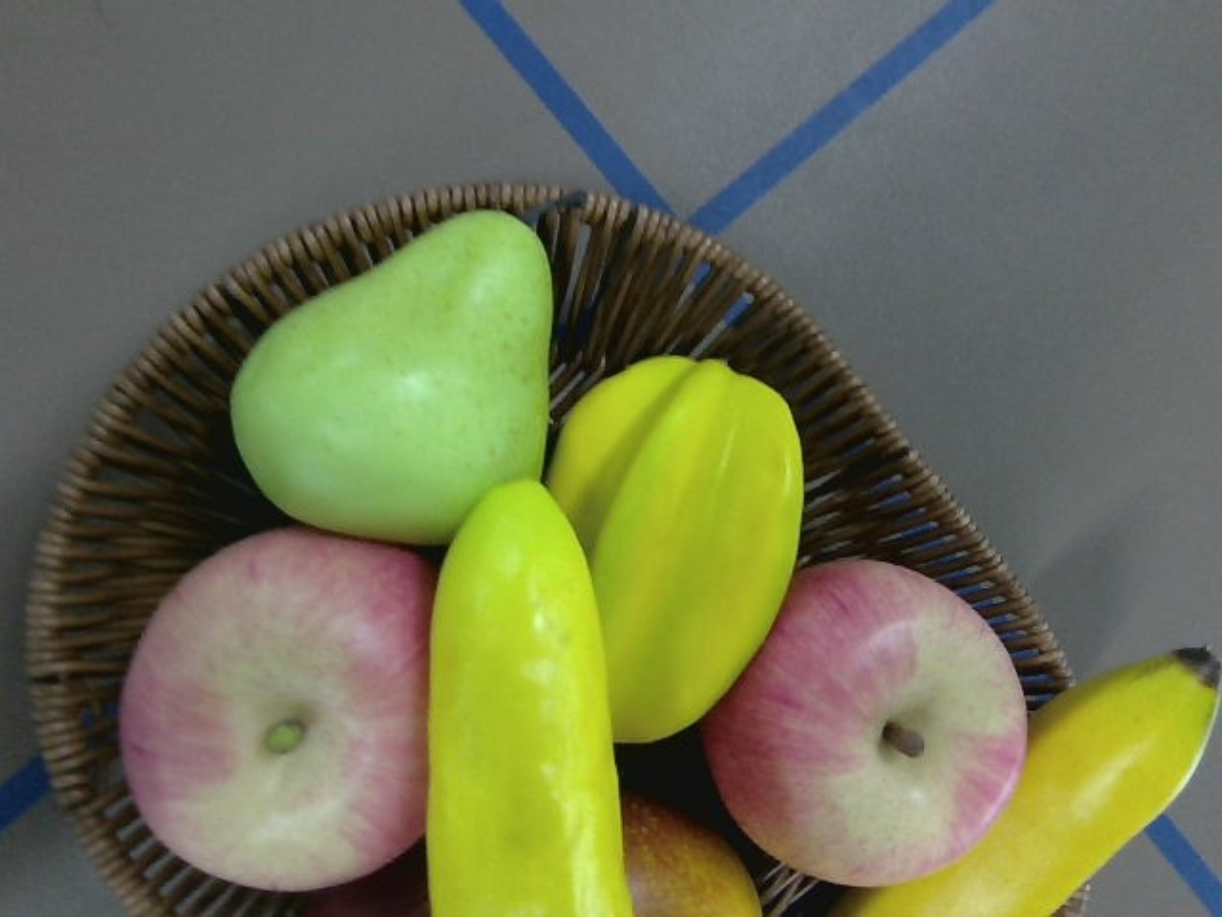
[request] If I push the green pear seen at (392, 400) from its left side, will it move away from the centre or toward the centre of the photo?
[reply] toward the centre
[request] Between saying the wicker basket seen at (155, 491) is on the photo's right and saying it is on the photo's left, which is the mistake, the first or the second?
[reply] the first
